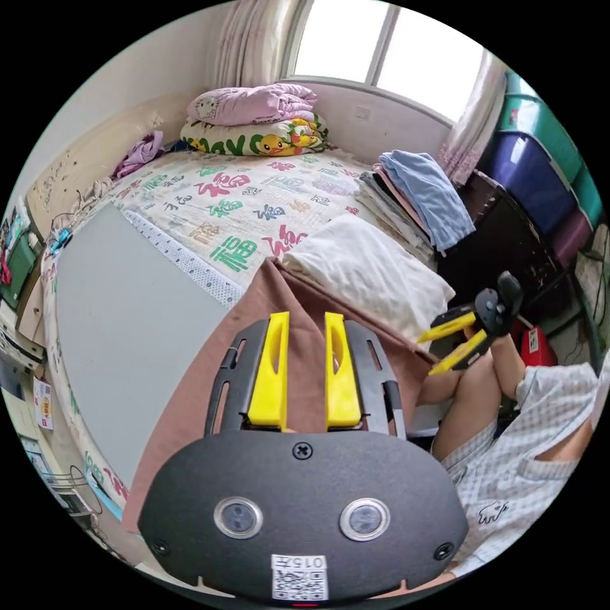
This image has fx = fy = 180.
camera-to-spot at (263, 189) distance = 58.8 cm.
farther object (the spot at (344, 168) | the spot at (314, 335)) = The spot at (344, 168).
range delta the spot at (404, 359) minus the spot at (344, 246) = -7.8 cm.
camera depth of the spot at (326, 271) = 34.8 cm.
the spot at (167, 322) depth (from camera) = 29.9 cm.
